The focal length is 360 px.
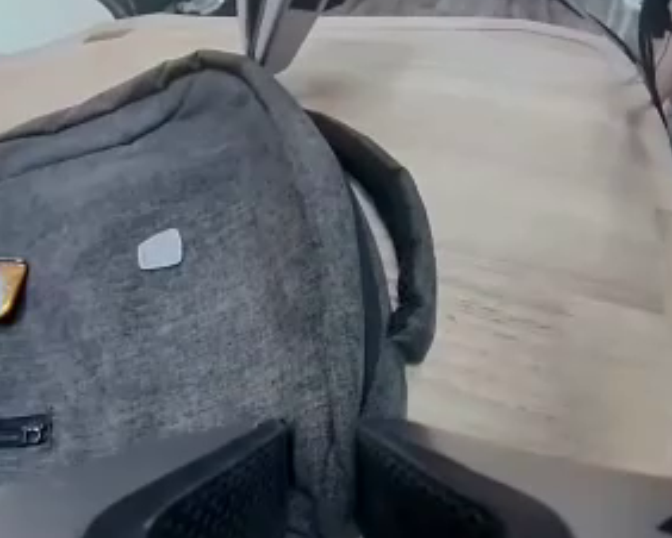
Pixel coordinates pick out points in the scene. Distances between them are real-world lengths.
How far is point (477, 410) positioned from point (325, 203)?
0.104 metres

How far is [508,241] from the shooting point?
0.179 metres

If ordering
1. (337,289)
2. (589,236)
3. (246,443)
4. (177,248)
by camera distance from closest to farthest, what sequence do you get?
(246,443), (337,289), (177,248), (589,236)

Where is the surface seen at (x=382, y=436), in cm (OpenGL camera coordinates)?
(1.3, -4.4, -9.1)

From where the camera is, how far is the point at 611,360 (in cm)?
14.2

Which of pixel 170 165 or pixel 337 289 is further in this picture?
pixel 170 165

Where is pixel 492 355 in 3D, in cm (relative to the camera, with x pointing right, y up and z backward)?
(6.8, -3.8, -15.0)

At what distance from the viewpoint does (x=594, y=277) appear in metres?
0.164

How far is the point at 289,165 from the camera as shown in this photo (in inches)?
5.70

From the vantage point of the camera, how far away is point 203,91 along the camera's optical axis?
18.2 centimetres

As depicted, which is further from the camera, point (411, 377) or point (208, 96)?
point (208, 96)

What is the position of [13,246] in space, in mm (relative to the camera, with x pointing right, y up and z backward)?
(-166, 10, -145)

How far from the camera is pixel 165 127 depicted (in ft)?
0.578

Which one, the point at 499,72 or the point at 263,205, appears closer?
the point at 263,205

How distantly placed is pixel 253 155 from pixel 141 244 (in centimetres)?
6.4

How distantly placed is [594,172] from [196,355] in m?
0.245

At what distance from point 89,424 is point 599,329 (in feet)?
0.736

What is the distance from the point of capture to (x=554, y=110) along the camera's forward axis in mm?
232

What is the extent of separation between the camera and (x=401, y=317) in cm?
15.5

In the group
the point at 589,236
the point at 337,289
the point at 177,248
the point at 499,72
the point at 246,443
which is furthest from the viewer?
the point at 499,72

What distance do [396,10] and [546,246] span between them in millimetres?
2336

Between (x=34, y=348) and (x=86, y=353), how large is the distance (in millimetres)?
30

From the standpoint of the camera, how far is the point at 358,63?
0.938ft
